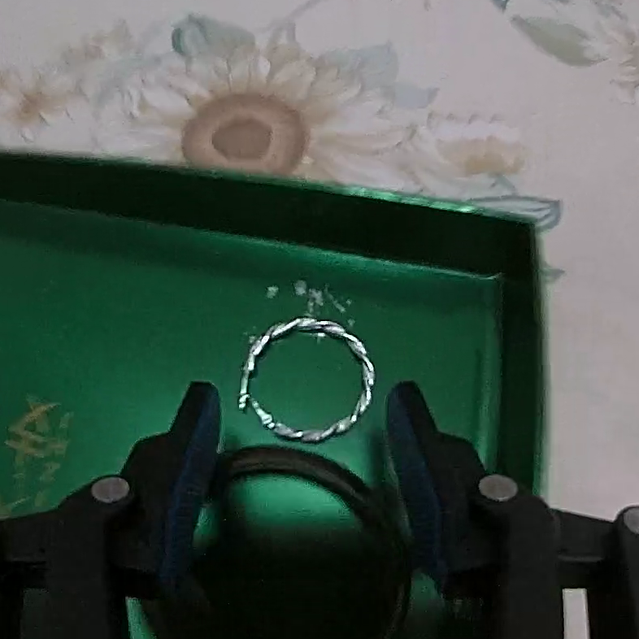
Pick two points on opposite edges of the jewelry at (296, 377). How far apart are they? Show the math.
Real size ~ 4.0 cm
Opposite edges: (243, 367), (372, 393)
Size in the image = sqrt((372 - 243)**2 + (393 - 367)**2) = 132 px
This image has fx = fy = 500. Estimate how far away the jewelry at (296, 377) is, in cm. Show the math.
Depth = focal length * real size / size in the image = 500 * 4.0 / 132 = 15.2 cm
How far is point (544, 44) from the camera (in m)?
0.256
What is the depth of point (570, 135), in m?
0.212
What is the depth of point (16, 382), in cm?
15.0
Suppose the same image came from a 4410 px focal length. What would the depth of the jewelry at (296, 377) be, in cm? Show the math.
Depth = focal length * real size / size in the image = 4410 * 4.0 / 132 = 133.6 cm
